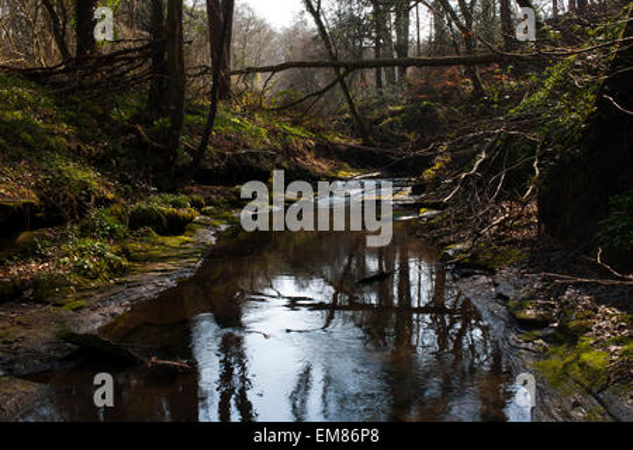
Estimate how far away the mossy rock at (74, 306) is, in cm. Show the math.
Endpoints: (62, 307), (88, 304)
True size: about 28.6 cm
Apparent size = sqrt((88 - 62)^2 + (307 - 304)^2) = 26 px
Focal length: about 480 px
Distance = focal length * true size / apparent size = 480 * 28.6 / 26 = 528.0 cm
